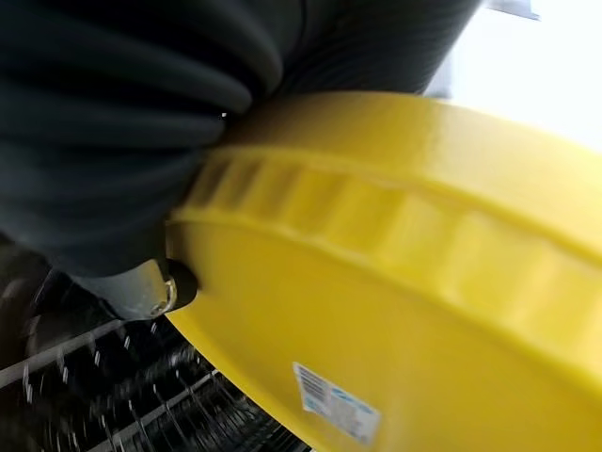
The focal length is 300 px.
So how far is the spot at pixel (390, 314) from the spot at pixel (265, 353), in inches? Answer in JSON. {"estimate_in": 3.2}
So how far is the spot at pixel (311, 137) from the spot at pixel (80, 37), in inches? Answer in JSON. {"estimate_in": 1.7}
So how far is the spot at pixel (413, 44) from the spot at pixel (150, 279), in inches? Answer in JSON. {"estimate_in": 3.5}
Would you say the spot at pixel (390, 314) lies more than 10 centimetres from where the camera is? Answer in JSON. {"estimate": false}
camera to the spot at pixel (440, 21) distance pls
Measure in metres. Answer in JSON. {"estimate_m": 0.061}
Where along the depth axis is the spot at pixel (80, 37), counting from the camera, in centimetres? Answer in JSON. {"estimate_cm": 4.0}
